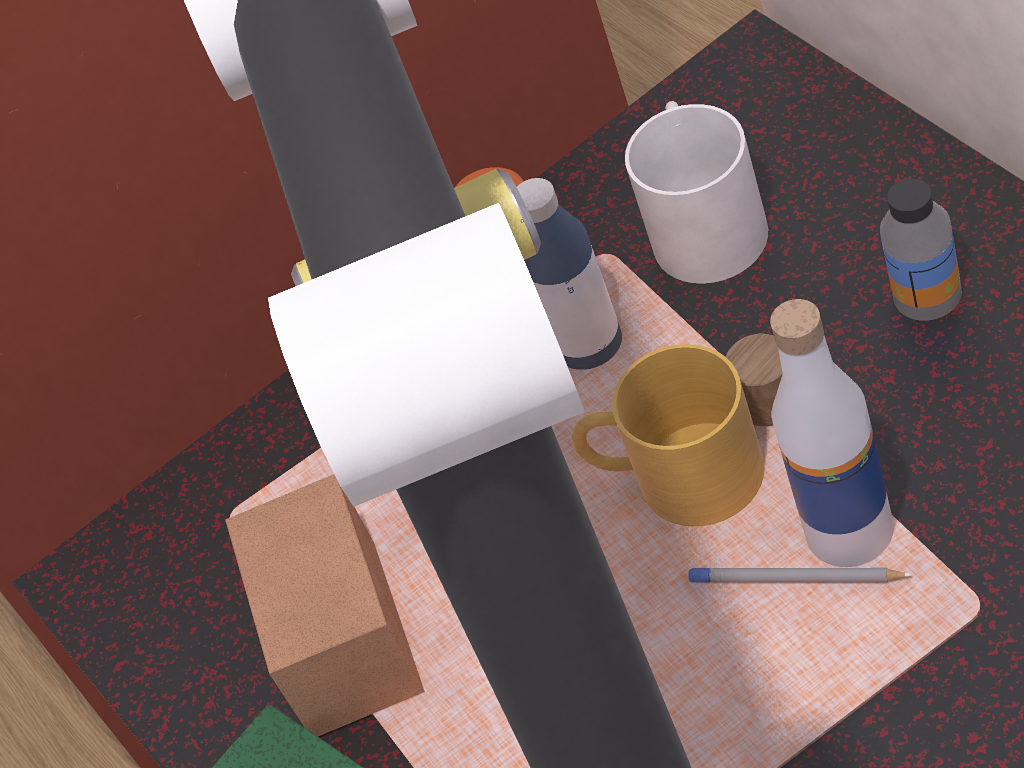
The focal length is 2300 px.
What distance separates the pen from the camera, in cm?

Approx. 154 cm

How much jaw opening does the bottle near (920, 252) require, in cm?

Approx. 5 cm

